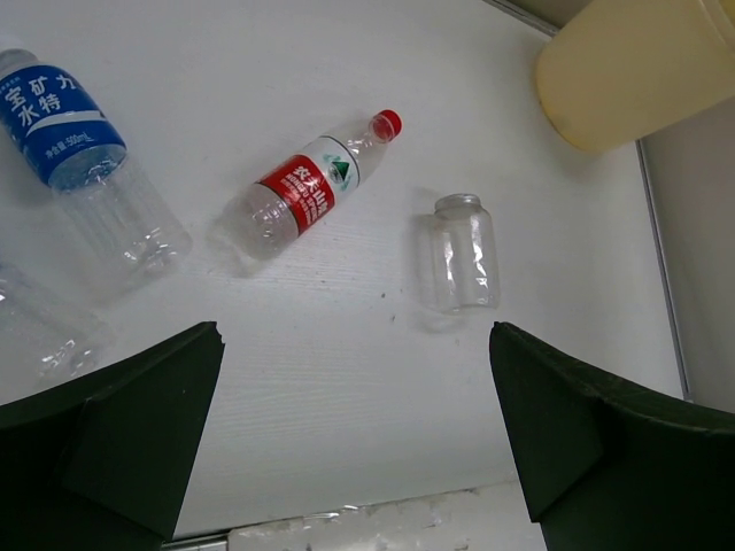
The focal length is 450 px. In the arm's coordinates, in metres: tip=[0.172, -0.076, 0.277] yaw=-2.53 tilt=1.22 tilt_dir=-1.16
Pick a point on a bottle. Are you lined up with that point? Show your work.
Bottle: pixel (67, 140)
Going straight down, the gripper lands at: (212, 380)
Offset right in the picture: about -0.124 m
Offset up in the picture: about 0.159 m
Picture right, in the arm's axes = (cos(yaw), sin(yaw)) = (cos(-2.53), sin(-2.53)) = (-0.819, -0.574)
Picture up, in the arm's axes = (-sin(yaw), cos(yaw)) = (0.574, -0.819)
Move = offset right * picture right + offset up * picture up = -0.124 * (-0.819, -0.574) + 0.159 * (0.574, -0.819) = (0.193, -0.059) m
Target = tip + move = (0.172, -0.076) + (0.193, -0.059) = (0.365, -0.135) m
Length of the move = sqrt(0.193^2 + (-0.059)^2) = 0.202 m
Lined up (within 0.02 m)? 0.202 >= 0.02, so no
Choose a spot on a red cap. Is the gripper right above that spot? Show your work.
Red cap: pixel (388, 132)
Going straight down, the gripper lands at: (212, 380)
Offset right in the picture: about 0.154 m
Offset up in the picture: about 0.265 m
Picture right, in the arm's axes = (cos(yaw), sin(yaw)) = (cos(-2.53), sin(-2.53)) = (-0.819, -0.574)
Picture up, in the arm's axes = (-sin(yaw), cos(yaw)) = (0.574, -0.819)
Move = offset right * picture right + offset up * picture up = 0.154 * (-0.819, -0.574) + 0.265 * (0.574, -0.819) = (0.026, -0.305) m
Target = tip + move = (0.172, -0.076) + (0.026, -0.305) = (0.198, -0.381) m
Length of the move = sqrt(0.026^2 + (-0.305)^2) = 0.306 m
Lined up (within 0.02 m)? 0.306 >= 0.02, so no
